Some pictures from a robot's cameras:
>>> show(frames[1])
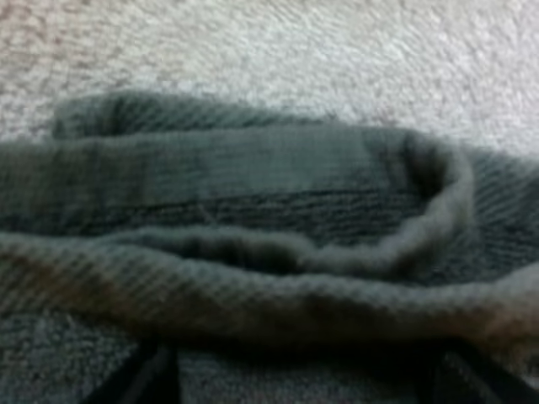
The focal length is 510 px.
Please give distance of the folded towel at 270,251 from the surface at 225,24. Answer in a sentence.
The vector from the folded towel at 270,251 to the surface at 225,24 has a length of 54 mm.
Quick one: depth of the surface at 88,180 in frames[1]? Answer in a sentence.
The distance from the camera to the surface at 88,180 in frames[1] is 98 mm.
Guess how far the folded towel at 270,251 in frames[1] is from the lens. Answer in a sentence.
Looking through the camera, the folded towel at 270,251 in frames[1] is about 98 mm away.
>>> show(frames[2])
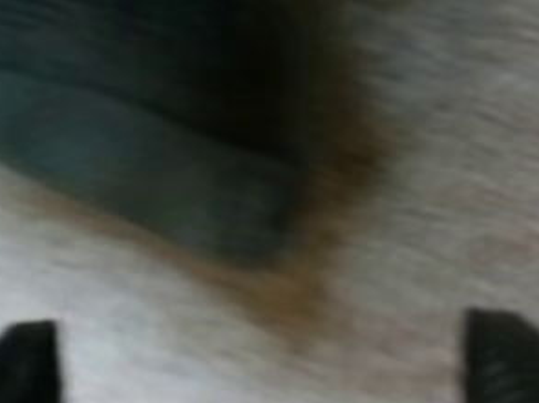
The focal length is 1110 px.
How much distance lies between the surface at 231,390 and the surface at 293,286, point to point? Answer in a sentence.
The Euclidean distance from the surface at 231,390 to the surface at 293,286 measures 20 mm.
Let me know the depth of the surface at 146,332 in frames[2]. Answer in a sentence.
In camera coordinates, the surface at 146,332 in frames[2] has a depth of 169 mm.
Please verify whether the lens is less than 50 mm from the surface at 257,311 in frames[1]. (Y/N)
N
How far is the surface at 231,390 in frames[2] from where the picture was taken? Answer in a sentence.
The depth of the surface at 231,390 in frames[2] is 169 mm.
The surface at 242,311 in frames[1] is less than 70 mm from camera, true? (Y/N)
N
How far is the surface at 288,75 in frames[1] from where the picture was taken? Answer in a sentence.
The photo places the surface at 288,75 in frames[1] at a depth of 118 mm.
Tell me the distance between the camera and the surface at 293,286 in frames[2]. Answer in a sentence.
The depth of the surface at 293,286 in frames[2] is 161 mm.
